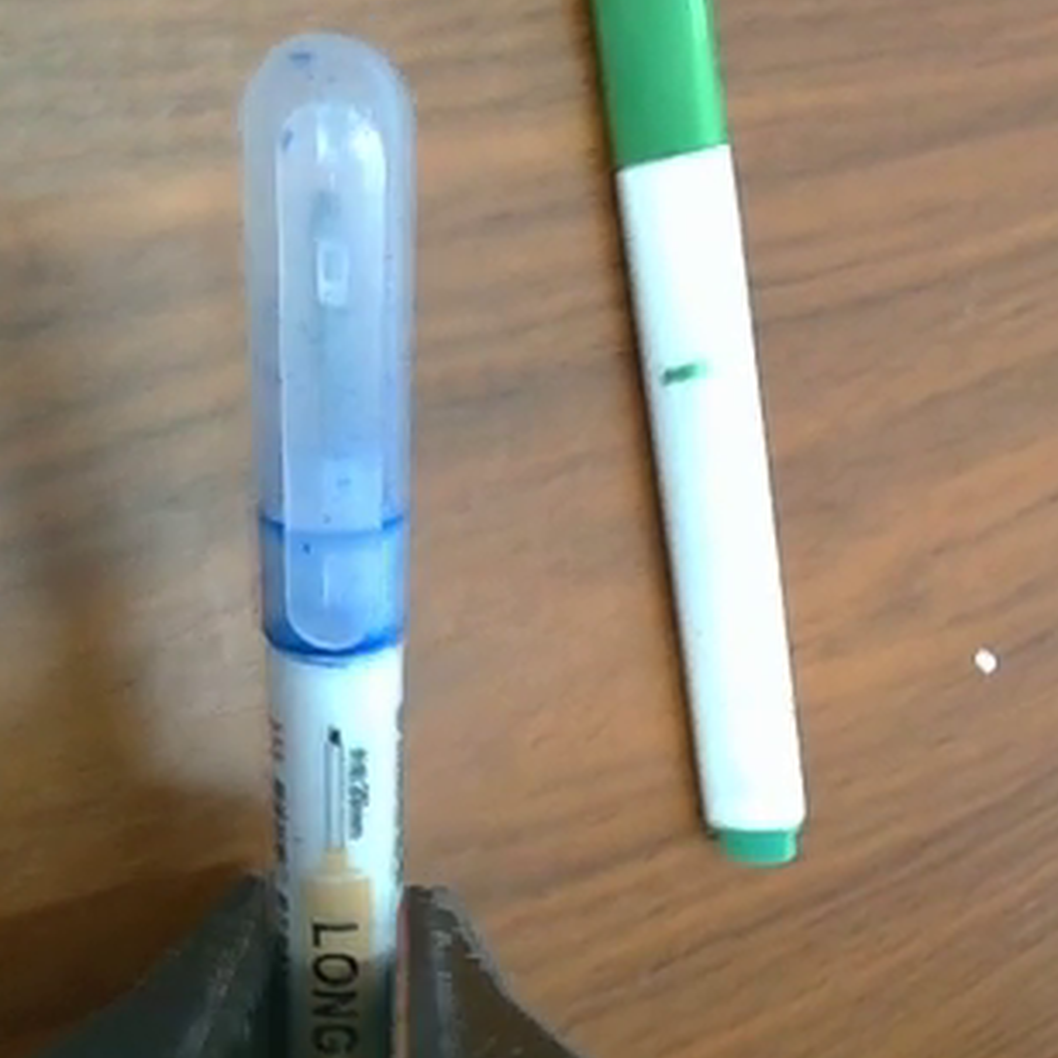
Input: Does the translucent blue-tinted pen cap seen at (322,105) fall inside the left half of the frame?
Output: Yes.
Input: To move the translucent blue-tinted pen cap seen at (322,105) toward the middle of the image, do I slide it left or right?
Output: Right.
